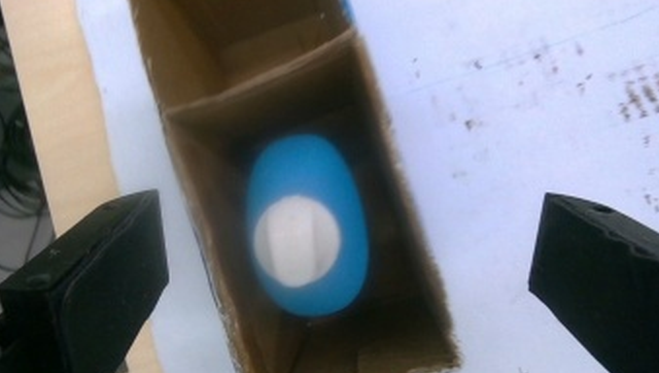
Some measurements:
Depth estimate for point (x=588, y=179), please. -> Roughly 13.4 inches.
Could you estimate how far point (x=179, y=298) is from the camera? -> The depth is 14.4 inches.
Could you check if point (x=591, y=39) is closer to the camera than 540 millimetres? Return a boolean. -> true
